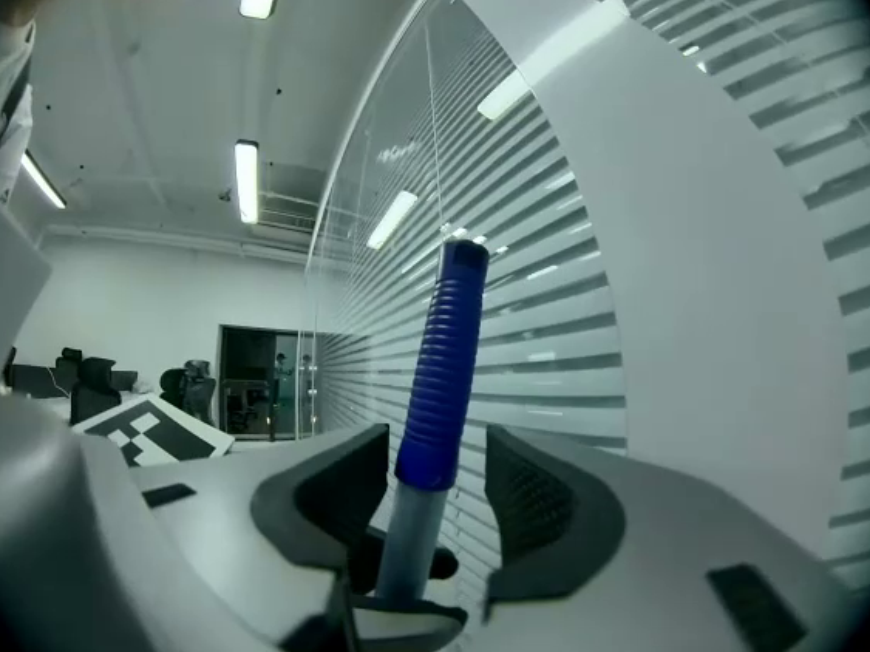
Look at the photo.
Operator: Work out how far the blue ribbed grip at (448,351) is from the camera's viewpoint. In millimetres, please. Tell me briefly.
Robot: In camera coordinates, the blue ribbed grip at (448,351) has a depth of 120 mm.
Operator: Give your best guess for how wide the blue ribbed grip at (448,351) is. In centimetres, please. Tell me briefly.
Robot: The blue ribbed grip at (448,351) has a width of 3.0 cm.
